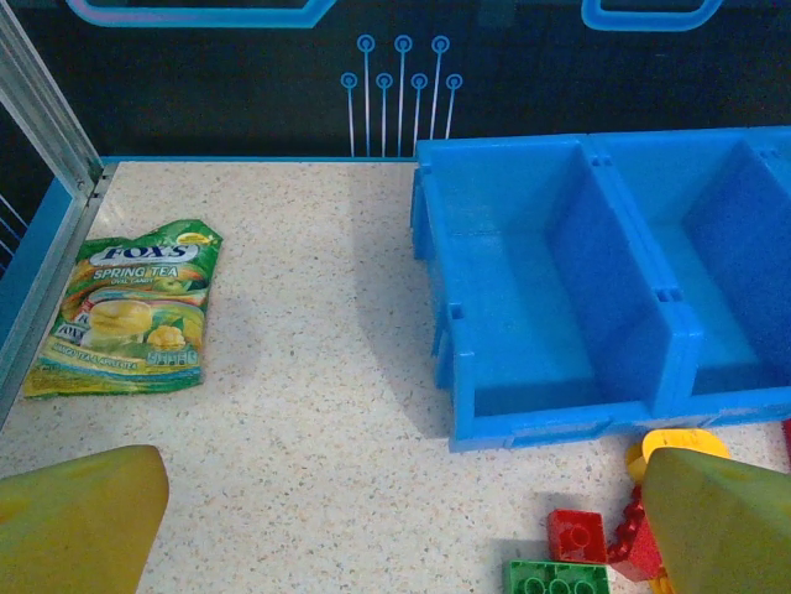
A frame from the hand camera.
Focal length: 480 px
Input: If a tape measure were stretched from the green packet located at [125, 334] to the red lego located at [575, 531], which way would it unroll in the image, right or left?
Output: Right.
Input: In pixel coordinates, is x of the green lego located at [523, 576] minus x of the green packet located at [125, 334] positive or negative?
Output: Positive.
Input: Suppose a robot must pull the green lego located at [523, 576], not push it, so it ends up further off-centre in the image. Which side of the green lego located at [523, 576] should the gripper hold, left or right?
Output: Right.
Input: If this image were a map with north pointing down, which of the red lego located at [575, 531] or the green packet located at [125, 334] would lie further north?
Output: The red lego.
